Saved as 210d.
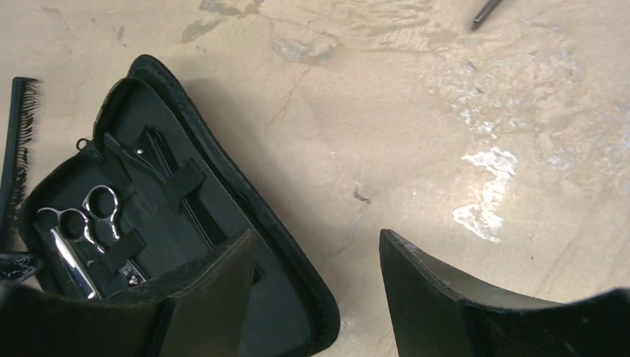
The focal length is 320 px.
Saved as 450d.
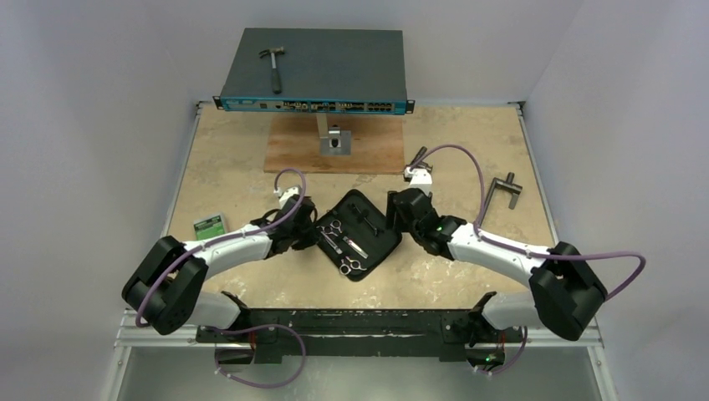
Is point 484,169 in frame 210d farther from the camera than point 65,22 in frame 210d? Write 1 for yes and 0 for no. 0
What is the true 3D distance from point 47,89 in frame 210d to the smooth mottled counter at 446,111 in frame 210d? 0.310 m.
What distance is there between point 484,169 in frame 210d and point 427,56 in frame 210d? 0.084 m.
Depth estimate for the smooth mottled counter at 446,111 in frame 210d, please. 0.213 m.
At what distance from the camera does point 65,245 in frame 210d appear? 0.239 m.
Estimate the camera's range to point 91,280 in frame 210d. 0.234 m.
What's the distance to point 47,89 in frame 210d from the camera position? 0.259 m.
